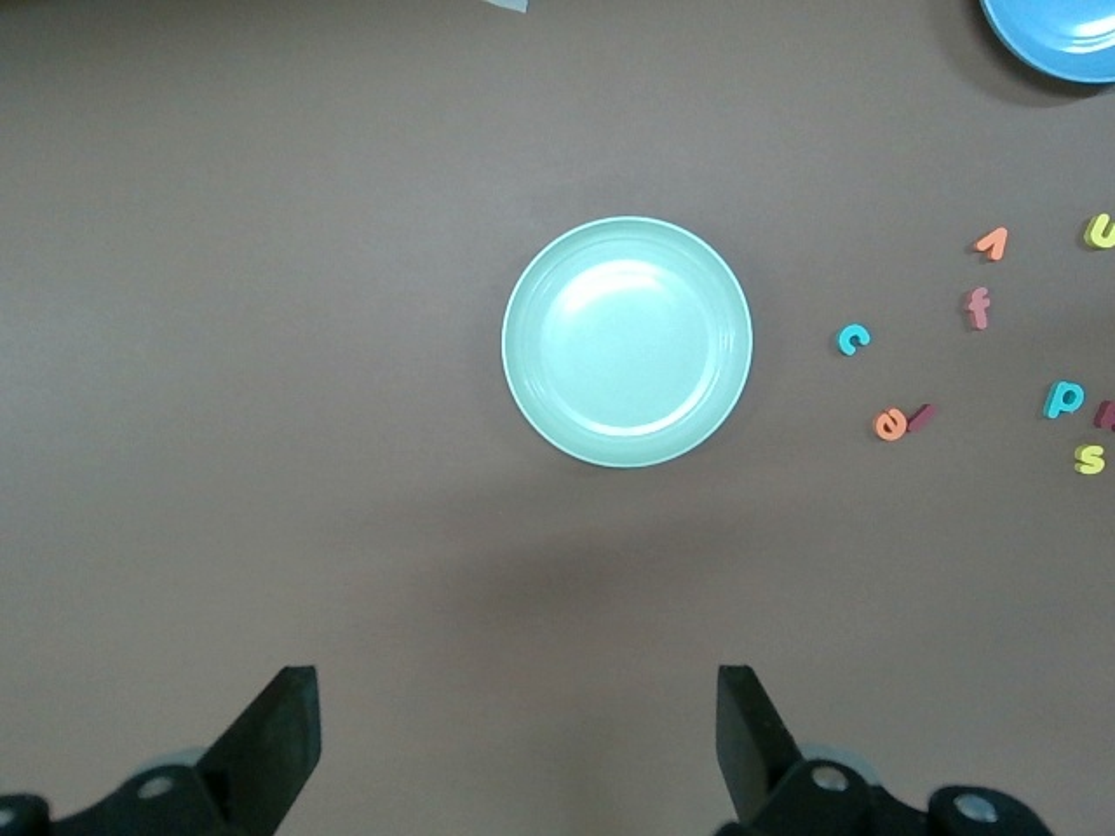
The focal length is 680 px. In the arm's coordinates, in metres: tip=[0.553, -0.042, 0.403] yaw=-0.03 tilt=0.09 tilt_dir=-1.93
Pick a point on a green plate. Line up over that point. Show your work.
Green plate: at (629, 317)
Where the gripper would land: (563, 420)
Error right in the picture ~ 0.054 m
Error up in the picture ~ 0.082 m
Picture right, in the arm's axes = (cos(yaw), sin(yaw)) = (cos(-0.03), sin(-0.03)) = (1.000, -0.030)
Picture up, in the arm's axes = (-sin(yaw), cos(yaw)) = (0.030, 1.000)
Move = error right * picture right + error up * picture up = 0.054 * (1.000, -0.030) + 0.082 * (0.030, 1.000) = (0.056, 0.080) m
New position = tip + move = (0.553, -0.042) + (0.056, 0.080) = (0.609, 0.038) m
Length of the move = sqrt(0.056**2 + 0.080**2) = 0.098 m
Lined up already (within 0.02 m)? 0.098 >= 0.02, so no
